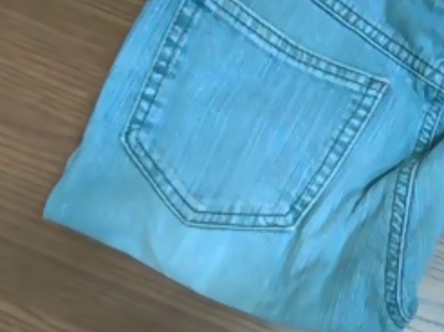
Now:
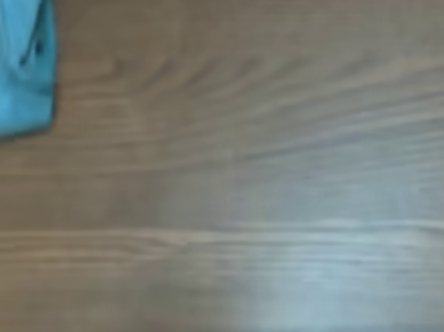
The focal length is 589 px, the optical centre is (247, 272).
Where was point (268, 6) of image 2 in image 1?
out of view
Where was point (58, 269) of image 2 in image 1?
out of view
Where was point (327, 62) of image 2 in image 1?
out of view
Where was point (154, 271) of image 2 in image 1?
out of view
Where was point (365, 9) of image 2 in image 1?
out of view
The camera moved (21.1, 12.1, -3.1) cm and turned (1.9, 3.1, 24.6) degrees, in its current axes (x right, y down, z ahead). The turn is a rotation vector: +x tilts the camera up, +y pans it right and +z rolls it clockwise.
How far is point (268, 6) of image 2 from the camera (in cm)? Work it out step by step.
Match in image 1: out of view, so can't triangulate
Estimated depth ≈ 42.2 cm
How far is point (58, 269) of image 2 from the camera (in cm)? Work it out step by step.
Match in image 1: out of view, so can't triangulate
Estimated depth ≈ 39.9 cm
